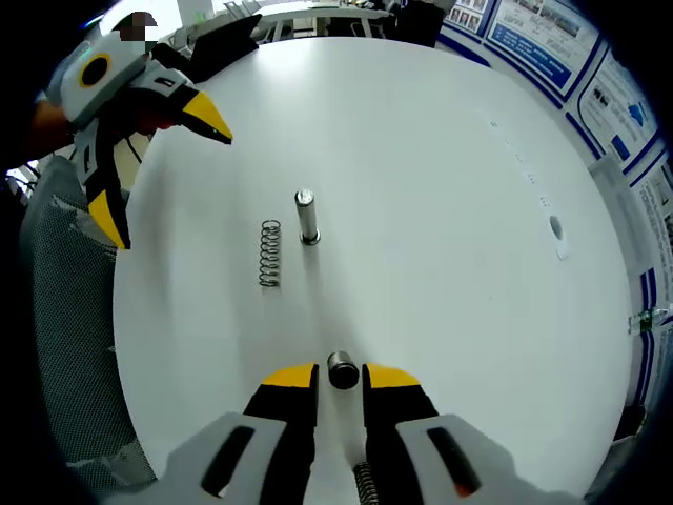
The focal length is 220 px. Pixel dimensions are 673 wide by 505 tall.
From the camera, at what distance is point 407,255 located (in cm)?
18.1

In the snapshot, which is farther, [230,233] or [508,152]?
[508,152]

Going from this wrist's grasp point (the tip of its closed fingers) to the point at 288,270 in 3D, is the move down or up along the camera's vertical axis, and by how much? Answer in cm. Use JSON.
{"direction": "up", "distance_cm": 5.4}

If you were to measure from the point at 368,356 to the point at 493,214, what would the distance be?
202 millimetres

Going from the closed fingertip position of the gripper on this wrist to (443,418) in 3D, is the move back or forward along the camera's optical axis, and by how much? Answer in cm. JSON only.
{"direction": "back", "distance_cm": 7.7}

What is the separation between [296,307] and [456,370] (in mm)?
143

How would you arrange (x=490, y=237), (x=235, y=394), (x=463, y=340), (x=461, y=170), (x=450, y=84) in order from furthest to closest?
(x=450, y=84)
(x=461, y=170)
(x=490, y=237)
(x=463, y=340)
(x=235, y=394)

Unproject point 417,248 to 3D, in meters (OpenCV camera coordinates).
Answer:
(0.067, -0.010, 0.183)

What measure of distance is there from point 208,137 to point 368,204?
0.475ft

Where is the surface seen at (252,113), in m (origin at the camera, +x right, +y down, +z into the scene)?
(-0.119, -0.200, 0.237)

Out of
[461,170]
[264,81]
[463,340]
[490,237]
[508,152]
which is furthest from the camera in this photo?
[264,81]

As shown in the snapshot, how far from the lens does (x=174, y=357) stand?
0.456ft

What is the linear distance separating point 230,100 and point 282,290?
0.316 meters

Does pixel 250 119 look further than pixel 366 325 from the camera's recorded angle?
Yes

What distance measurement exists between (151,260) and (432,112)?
0.409m

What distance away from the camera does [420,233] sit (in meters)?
0.189

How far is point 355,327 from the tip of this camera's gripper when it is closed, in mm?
37

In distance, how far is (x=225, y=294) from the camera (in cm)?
16.1

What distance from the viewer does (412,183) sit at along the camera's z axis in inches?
8.13

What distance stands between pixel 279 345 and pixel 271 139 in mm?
214

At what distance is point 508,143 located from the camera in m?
0.262

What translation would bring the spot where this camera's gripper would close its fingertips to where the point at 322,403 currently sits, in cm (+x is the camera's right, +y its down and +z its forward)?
(-1.7, 4.4, 1.4)

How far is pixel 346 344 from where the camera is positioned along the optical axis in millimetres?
156

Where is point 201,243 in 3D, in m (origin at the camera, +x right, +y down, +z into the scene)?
(-0.126, -0.015, 0.174)

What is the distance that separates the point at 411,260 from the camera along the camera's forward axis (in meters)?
0.180

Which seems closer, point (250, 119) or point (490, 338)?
point (490, 338)

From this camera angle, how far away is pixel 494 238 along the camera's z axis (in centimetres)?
19.4
